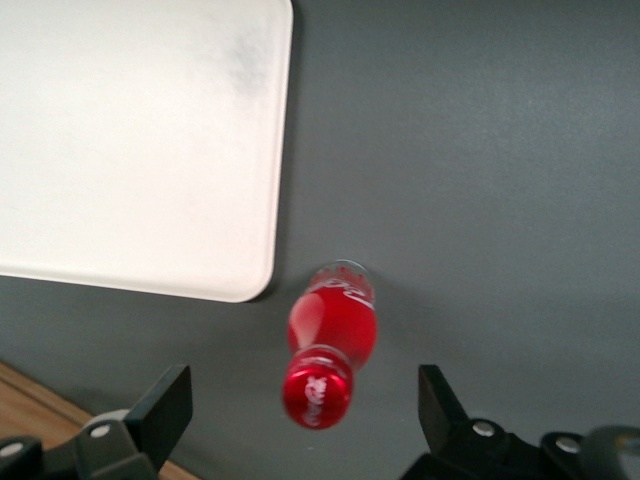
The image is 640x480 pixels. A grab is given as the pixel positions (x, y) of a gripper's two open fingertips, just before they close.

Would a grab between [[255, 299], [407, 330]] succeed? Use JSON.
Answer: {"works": false, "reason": "slips"}

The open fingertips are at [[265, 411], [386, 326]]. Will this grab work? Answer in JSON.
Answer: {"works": true}

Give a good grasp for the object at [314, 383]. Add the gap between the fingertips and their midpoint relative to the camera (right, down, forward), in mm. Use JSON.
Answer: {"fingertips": [[268, 354], [375, 378]], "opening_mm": 51, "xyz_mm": [-1, 59, 179]}

